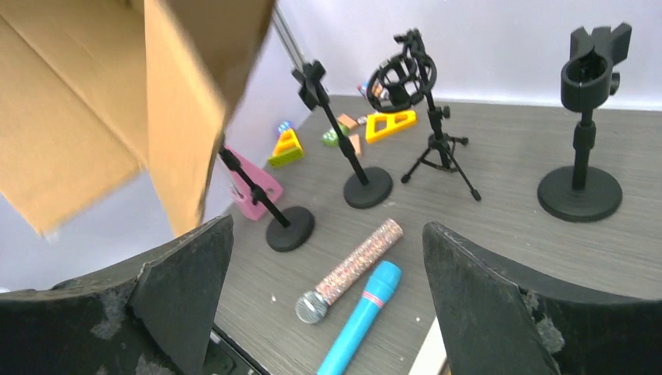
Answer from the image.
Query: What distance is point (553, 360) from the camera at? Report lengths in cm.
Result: 6.2 cm.
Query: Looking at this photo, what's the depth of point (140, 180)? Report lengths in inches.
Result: 31.1 in.
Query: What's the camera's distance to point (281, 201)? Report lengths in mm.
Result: 823 mm.
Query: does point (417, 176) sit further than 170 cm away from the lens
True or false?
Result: False.
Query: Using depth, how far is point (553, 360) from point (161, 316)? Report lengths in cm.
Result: 9.1 cm.
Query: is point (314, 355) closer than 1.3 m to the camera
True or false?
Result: True.
